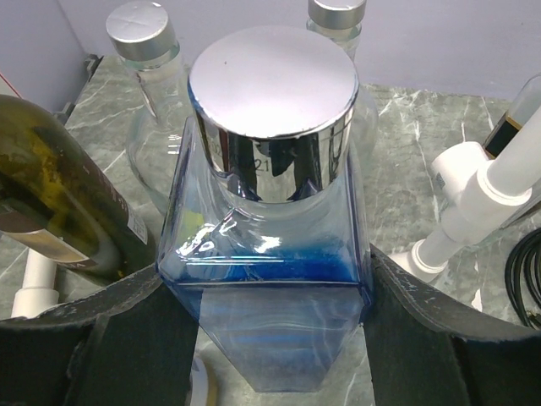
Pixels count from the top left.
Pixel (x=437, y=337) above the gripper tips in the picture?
No.
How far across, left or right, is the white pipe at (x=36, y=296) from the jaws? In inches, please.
Maybe 9.2 in to the left.
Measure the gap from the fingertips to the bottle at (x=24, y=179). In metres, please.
Approximately 0.169 m.
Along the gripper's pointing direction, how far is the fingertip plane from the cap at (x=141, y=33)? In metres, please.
0.106 m forward.
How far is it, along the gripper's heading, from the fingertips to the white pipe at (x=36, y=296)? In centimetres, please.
The white pipe at (x=36, y=296) is 6.0 cm ahead.
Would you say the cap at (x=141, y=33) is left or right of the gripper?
Going by the photo, left.
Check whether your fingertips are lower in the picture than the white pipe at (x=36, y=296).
No.
